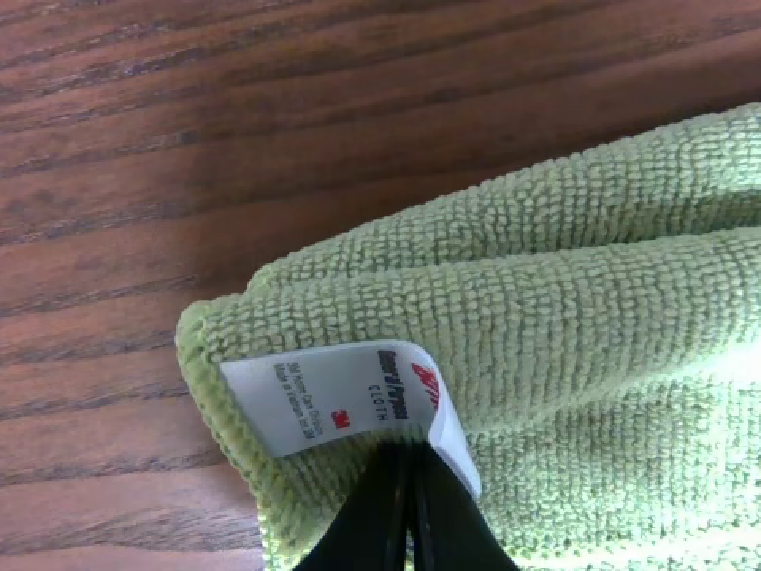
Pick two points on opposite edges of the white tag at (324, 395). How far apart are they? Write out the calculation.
True span ≈ 3.6 cm
Endpoints: (223, 375), (458, 423)
Span in pixels = √((458 - 223)² + (423 - 375)²) = 240 px
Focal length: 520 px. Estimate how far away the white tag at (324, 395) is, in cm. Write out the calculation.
Distance = focal length · true span / span in pixels = 520 · 3.6 / 240 = 7.8 cm
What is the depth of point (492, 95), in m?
0.085
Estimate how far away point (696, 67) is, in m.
0.085
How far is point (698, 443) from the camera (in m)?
0.088
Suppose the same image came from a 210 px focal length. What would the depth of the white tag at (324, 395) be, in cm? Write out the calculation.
Distance = focal length · true span / span in pixels = 210 · 3.6 / 240 = 3.1 cm
